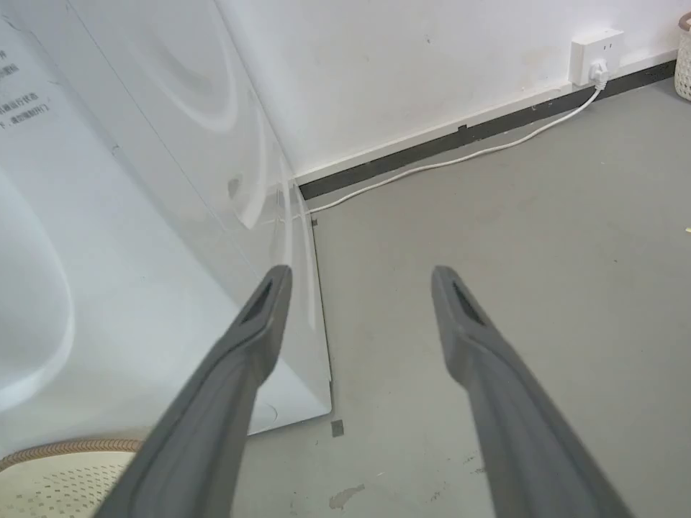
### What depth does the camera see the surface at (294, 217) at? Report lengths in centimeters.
63.1 centimetres

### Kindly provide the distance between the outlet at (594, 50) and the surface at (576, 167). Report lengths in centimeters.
25.6 centimetres

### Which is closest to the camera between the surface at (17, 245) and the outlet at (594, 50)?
The surface at (17, 245)

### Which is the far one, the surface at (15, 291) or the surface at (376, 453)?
The surface at (376, 453)

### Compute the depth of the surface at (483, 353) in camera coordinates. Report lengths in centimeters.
8.0 centimetres

